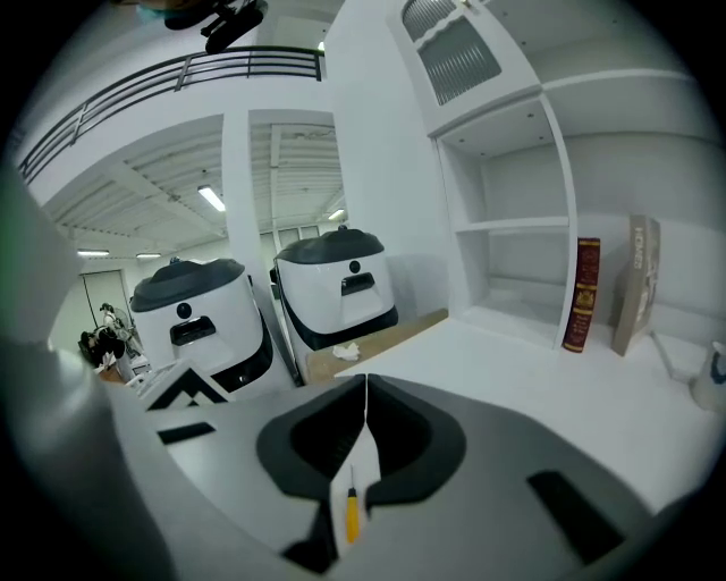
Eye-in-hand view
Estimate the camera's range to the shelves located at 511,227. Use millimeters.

The shelves located at 511,227 appears at a camera distance of 283 mm.

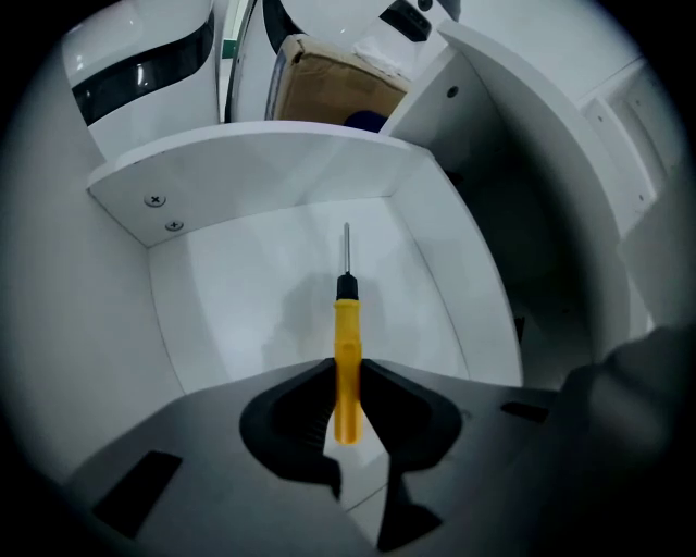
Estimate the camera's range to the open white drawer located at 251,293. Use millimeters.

The open white drawer located at 251,293 appears at a camera distance of 123 mm.

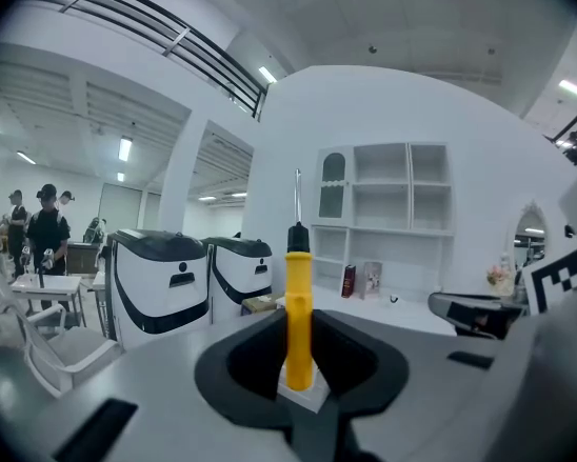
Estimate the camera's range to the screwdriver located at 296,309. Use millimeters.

The screwdriver located at 296,309 appears at a camera distance of 100 mm.

